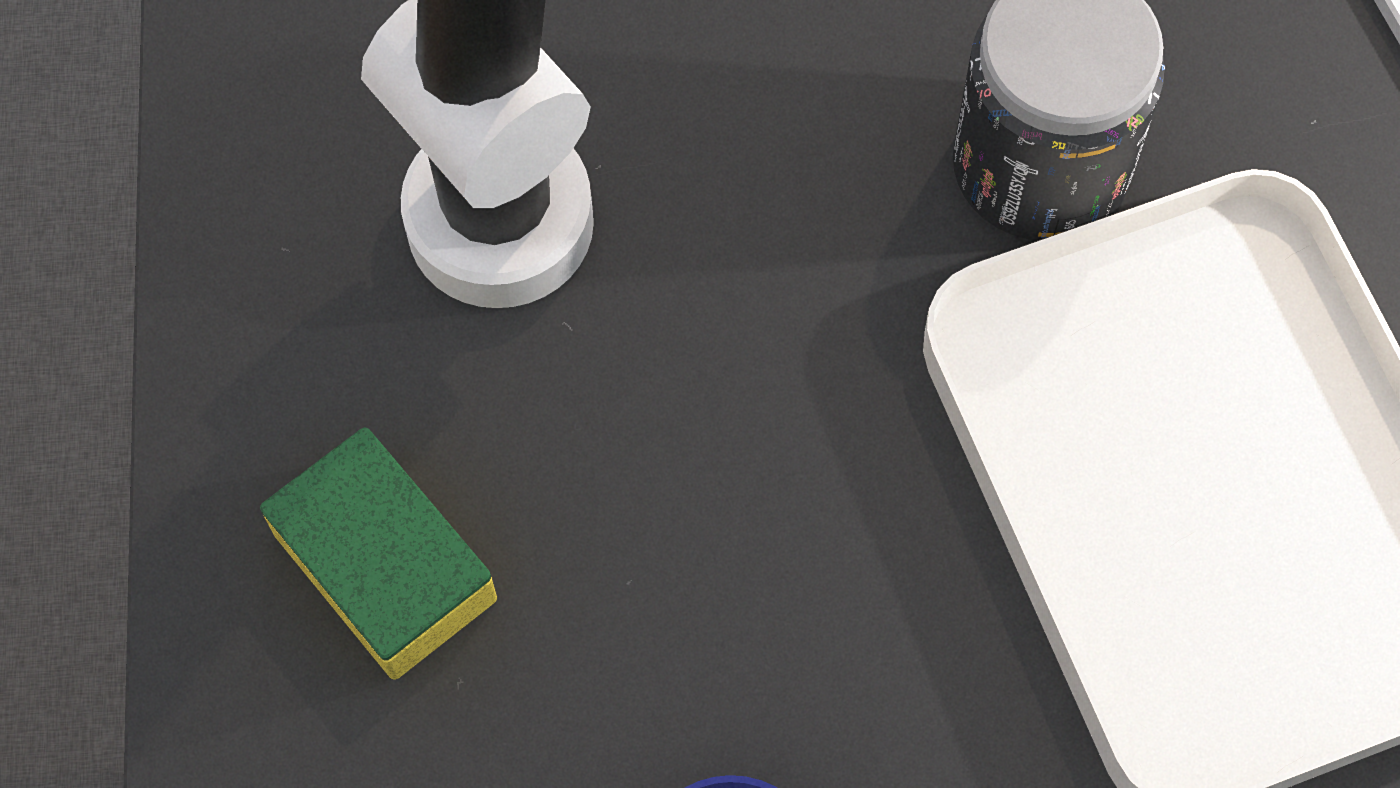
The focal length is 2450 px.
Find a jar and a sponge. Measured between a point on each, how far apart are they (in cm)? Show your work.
Jar: at (1056, 111), depth ≈ 109.5 cm
Sponge: at (379, 552), depth ≈ 110.7 cm
Gap across the image ≈ 36.3 cm
Depth gap = 110.7 - 109.5 = 1.2 cm
Straight-line distance = √(gap across the image² + depth gap²) = √(36.3² + 1.2²) = 36.3 cm
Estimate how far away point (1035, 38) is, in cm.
110.9
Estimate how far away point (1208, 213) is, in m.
1.207
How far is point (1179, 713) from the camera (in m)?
1.112
